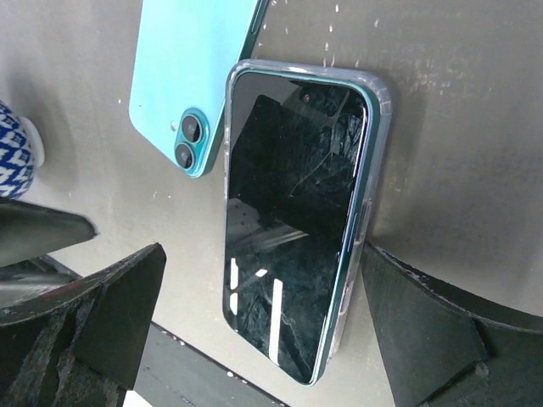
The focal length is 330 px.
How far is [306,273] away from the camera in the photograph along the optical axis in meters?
0.148

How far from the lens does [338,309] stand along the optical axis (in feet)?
0.480

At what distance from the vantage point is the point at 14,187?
0.286 meters

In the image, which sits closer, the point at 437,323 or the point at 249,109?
the point at 437,323

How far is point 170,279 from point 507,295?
216 millimetres

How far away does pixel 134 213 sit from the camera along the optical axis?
0.849 ft

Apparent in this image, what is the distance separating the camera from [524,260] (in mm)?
116

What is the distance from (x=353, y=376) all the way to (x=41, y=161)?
0.328 m

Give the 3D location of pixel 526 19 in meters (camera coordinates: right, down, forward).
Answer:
(0.075, -0.055, 0.096)

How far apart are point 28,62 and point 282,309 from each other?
0.979ft

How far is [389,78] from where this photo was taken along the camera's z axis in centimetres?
12.3

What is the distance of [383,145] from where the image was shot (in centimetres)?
12.4

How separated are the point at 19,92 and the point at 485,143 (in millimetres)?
379

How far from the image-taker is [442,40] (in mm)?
109

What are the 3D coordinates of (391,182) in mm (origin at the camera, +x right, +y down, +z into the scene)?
(49, -10, 135)

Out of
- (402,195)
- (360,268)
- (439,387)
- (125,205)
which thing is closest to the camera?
(439,387)

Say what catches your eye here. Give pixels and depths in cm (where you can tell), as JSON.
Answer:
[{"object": "counter", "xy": [475, 127], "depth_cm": 11.2}, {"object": "phone", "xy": [288, 237], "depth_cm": 14.9}, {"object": "clear case", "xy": [384, 119]}]
